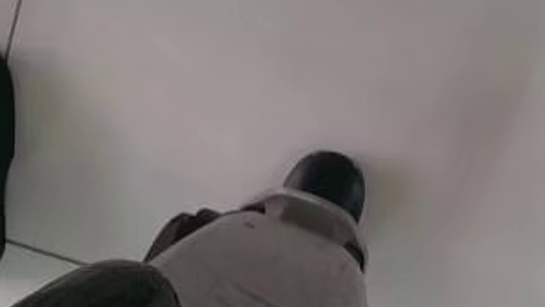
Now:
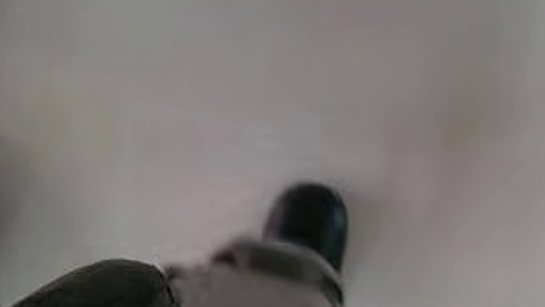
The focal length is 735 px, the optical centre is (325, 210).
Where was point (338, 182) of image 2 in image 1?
[360, 155]
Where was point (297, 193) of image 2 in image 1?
[318, 160]
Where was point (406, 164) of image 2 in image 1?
[429, 145]
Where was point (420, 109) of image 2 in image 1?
[450, 93]
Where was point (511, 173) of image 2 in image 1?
[531, 168]
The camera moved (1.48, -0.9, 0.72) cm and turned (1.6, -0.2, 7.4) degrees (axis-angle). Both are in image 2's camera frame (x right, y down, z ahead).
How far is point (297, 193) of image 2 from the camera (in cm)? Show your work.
Match in image 1: (318, 160)
Lens distortion: small
Corrected for the turn = (318, 160) rotated by (-1.6, 0.2, -7.4) degrees = (316, 182)
Parallax in x = 316 - 297 = 19 px
Pixels from centre = 316 - 325 = -9 px
Depth = (focal length * move right - pixels from centre * move ahead) / parallax = (735 * 1.48 - (-9) * 0.72) / 19 = (1087.8 - (-6.48)) / 19 = 1094.28 / 19 = 57.6 cm
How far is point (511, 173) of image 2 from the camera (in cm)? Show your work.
Match in image 1: (531, 168)
Lens distortion: small
Corrected for the turn = (531, 168) rotated by (-1.6, 0.2, -7.4) degrees = (528, 162)
Parallax in x = 528 - 511 = 17 px
Pixels from centre = 528 - 325 = 203 px
Depth = (focal length * move right - pixels from centre * move ahead) / parallax = (735 * 1.48 - 203 * 0.72) / 17 = (1087.8 - 146.16) / 17 = 941.64 / 17 = 55.4 cm
